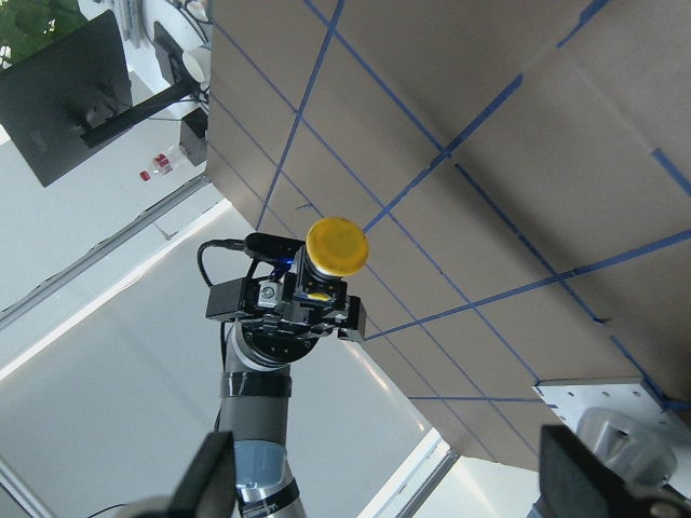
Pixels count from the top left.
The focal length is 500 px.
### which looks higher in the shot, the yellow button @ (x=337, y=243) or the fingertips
the yellow button @ (x=337, y=243)

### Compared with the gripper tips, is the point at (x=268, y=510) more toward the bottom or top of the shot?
bottom

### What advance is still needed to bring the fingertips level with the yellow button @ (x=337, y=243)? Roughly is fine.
about 16 centimetres

